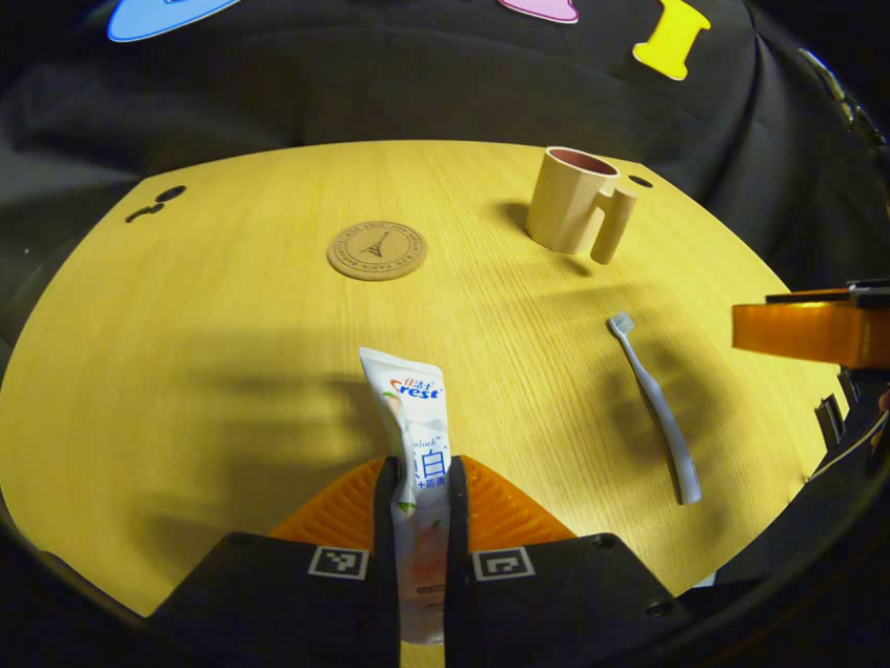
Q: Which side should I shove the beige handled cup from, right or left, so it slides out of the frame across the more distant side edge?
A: right
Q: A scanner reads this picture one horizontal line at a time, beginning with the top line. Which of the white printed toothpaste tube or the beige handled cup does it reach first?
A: the beige handled cup
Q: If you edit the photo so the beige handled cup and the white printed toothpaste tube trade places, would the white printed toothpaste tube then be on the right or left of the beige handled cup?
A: right
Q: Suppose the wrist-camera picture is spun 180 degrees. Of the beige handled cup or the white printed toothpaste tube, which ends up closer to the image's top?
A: the white printed toothpaste tube
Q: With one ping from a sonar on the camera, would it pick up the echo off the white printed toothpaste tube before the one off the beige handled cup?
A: yes
